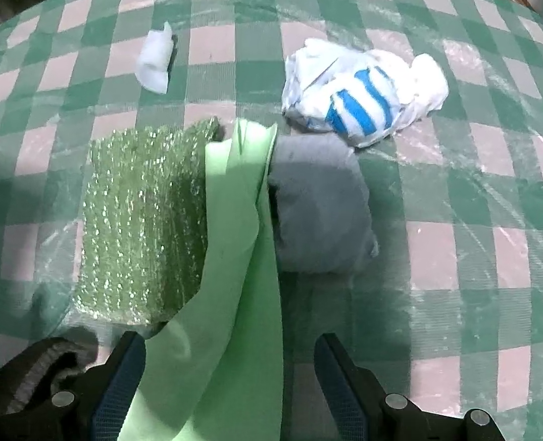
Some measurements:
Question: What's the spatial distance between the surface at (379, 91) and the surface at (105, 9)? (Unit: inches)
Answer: 8.8 inches

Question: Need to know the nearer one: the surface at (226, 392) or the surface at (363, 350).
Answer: the surface at (226, 392)

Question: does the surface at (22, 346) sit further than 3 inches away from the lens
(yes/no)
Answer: yes

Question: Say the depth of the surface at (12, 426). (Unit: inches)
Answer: 1.8 inches

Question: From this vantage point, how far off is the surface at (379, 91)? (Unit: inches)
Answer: 5.0 inches

